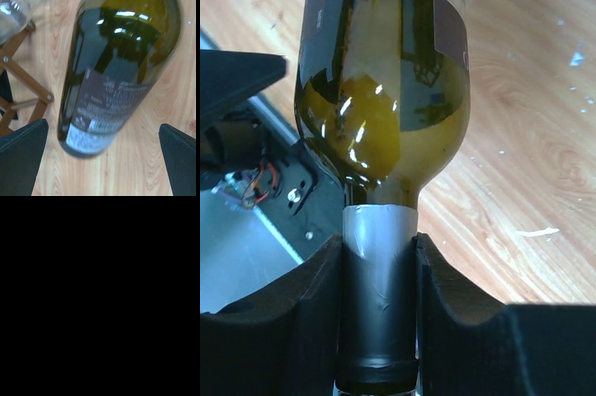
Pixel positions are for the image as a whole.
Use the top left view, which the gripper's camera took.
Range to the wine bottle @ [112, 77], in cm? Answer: 12.6cm.
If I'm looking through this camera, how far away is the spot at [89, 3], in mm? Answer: 118mm.
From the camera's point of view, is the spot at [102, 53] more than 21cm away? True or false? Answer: False.
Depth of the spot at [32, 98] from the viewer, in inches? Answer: 16.9in.
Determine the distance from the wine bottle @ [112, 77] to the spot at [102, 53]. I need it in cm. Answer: 1.7cm.
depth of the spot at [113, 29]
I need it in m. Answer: 0.112m.
